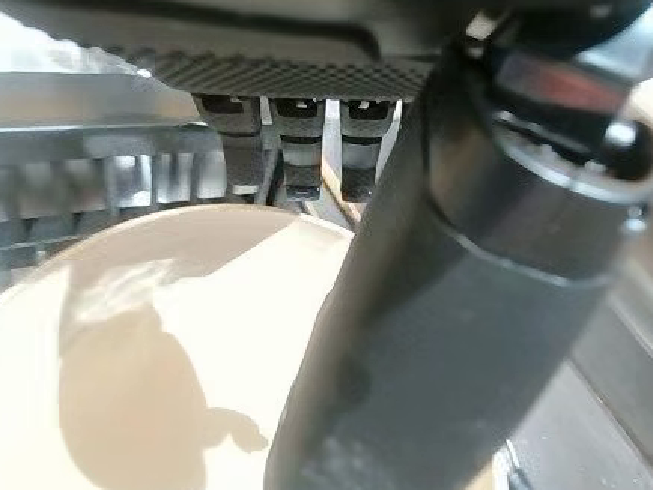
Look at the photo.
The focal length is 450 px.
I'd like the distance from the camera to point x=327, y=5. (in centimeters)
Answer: Approx. 4.8 centimeters.
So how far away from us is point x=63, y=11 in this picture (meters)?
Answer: Approx. 0.053 meters.
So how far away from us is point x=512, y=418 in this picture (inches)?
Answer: Approx. 2.6 inches.
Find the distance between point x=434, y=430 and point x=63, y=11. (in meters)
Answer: Approx. 0.072 meters.
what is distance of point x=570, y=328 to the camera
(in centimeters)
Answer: Approx. 5.8 centimeters.
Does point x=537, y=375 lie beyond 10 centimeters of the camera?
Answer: No.
